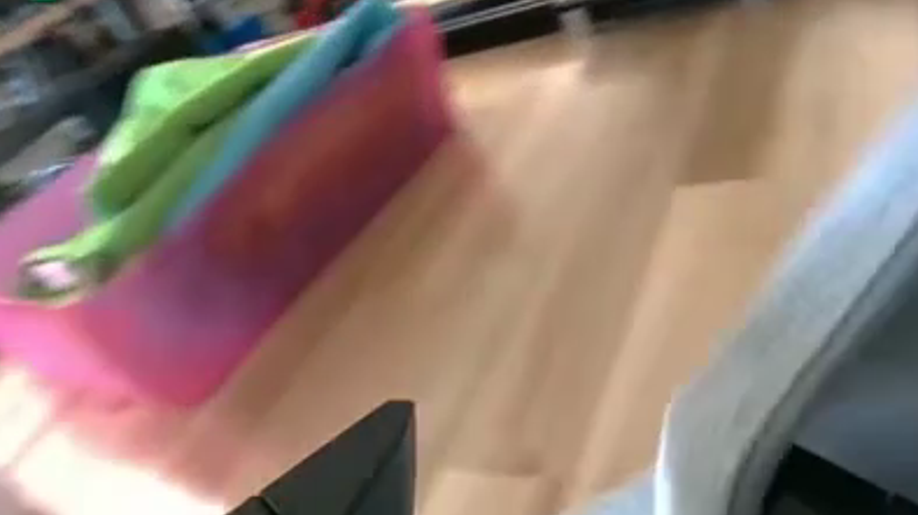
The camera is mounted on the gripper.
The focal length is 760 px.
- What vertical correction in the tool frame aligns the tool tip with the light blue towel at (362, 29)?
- A correction of 0.06 m up.
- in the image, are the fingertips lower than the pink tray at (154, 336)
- Yes.
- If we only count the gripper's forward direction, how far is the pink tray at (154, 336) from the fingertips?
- 0.19 m from the fingertips.
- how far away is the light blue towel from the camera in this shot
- Approximately 0.38 m.
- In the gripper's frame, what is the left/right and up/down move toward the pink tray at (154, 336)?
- Go 0.15 m left and 0.06 m down.
